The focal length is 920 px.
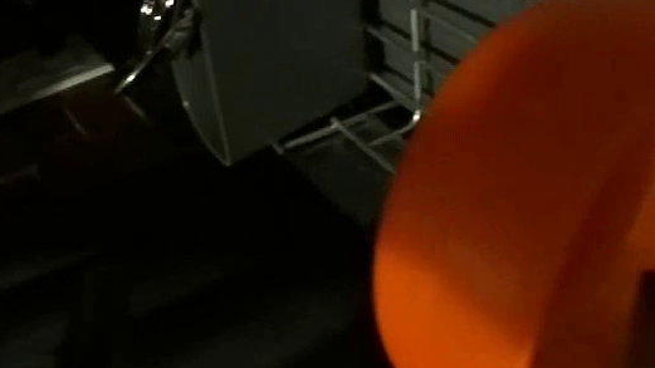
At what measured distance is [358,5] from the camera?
54.2cm

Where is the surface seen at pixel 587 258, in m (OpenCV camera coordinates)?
(0.041, 0.012, 0.155)

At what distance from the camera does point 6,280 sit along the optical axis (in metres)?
0.48

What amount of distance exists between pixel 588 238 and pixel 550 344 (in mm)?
18

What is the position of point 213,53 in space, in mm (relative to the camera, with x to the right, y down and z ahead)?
(-62, -70, 492)

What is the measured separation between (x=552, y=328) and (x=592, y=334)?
0.043ft

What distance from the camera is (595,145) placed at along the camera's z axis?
15.5 cm

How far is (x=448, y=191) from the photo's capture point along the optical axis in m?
0.17

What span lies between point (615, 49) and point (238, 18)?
1.141 feet

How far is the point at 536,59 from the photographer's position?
0.17 metres

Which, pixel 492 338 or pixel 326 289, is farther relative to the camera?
pixel 326 289

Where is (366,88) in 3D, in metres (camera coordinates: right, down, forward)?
(0.022, -0.058, 0.574)

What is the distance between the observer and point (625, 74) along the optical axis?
0.16 meters

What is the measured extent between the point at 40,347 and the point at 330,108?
0.23 meters

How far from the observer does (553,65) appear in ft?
0.55

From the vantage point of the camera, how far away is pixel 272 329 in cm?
41.9

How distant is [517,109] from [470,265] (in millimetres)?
29

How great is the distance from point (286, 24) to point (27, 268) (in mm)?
196

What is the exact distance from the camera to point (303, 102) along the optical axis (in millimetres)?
549
